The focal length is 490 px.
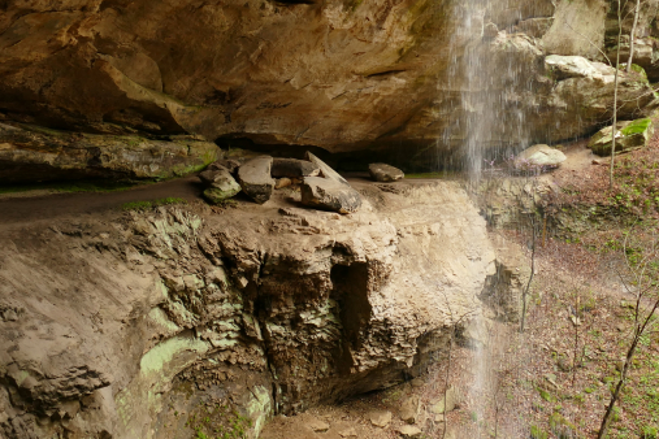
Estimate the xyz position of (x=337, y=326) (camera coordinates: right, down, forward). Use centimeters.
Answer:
(16, 210, 947)

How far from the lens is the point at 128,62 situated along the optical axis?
8593mm

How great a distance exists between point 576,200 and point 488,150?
10.8 ft

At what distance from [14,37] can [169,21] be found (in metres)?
2.55

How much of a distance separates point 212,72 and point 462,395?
8515mm

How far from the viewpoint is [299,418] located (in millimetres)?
9235

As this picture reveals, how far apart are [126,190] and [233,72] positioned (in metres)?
3.09

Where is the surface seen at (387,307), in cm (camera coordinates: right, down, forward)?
(114, 170, 937)

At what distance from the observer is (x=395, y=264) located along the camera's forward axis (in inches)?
389

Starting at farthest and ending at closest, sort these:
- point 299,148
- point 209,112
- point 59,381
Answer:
point 299,148 > point 209,112 > point 59,381

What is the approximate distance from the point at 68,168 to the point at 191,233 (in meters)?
2.56

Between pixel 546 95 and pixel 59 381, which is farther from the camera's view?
pixel 546 95

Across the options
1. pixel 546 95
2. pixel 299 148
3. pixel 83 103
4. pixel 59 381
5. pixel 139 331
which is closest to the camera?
pixel 59 381

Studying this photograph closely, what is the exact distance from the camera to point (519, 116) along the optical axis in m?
16.7

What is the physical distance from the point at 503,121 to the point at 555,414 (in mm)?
9990

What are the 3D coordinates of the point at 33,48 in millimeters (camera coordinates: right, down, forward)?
(-4047, -2334, 6700)

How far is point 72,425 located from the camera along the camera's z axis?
4.82 metres

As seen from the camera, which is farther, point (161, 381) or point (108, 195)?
point (108, 195)

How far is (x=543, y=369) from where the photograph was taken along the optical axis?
10.9 metres

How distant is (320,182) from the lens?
32.2 feet

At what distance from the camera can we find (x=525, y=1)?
552 inches

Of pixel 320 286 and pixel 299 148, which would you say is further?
pixel 299 148

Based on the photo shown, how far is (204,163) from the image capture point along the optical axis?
10947 mm
